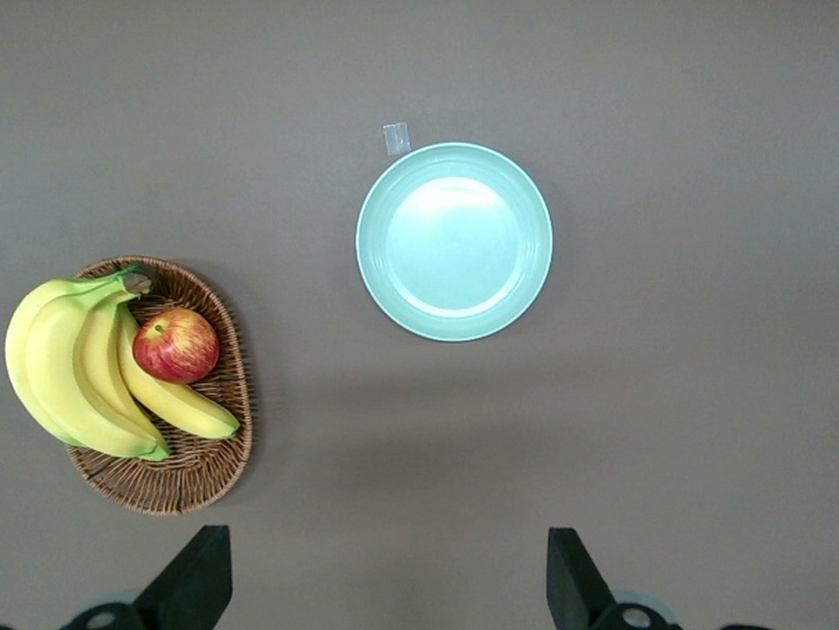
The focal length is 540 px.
Before approaching the red-yellow apple at (x=176, y=346), how far must I move horizontally and vertically to be lined up? left: 23.4 centimeters; up: 2.0 centimeters
Tell me how to nudge the arm so it's aiming right at the mint-green plate at (x=453, y=229). right: 3.9 centimeters; up: 13.8 centimeters
Along the approach vector, what's the offset from the TCP to the red-yellow apple at (x=176, y=346)? 36.2 centimeters
How far is the mint-green plate at (x=453, y=229) beyond where the jaws currently end, along the gripper axis? 40.8 centimeters
